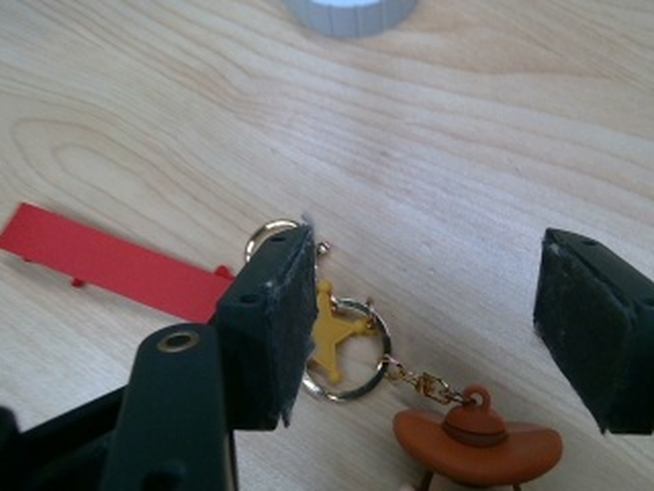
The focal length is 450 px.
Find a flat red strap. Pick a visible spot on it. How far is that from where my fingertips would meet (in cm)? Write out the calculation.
Where the fingertips would meet: at (424, 271), depth ≈ 11.2 cm
Flat red strap: at (111, 264), depth ≈ 13.8 cm
Forward = object depth - fingertip depth = 13.8 - 11.2 = 2.6 cm
Right of the fingertips ≈ -9.6 cm
Down from the fingertips ≈ 0.0 cm
Distance = √(forward² + right² + down²) = √(2.6² + (-9.6)² + 0.0²) = 9.9 cm
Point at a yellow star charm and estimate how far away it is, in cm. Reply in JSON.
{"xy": [330, 342], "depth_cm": 13.5}
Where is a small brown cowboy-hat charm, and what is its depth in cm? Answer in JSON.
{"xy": [477, 440], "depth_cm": 10.4}
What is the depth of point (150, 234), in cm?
15.1
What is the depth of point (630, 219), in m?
0.151
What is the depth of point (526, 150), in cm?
16.0
